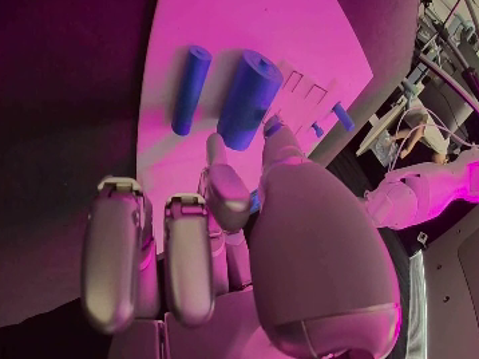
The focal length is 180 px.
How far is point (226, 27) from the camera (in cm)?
9.4
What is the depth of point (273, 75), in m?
0.113
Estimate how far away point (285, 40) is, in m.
0.128
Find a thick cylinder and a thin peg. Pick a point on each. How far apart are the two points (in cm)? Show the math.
Thick cylinder: at (250, 98), depth ≈ 11.4 cm
Thin peg: at (192, 89), depth ≈ 9.8 cm
Offset in the image plane ≈ 3.5 cm
Depth offset = 11.4 − 9.8 = 1.6 cm
Distance = √(offset in the image plane² + depth offset²) = √(3.5² + 1.6²) = 3.8 cm
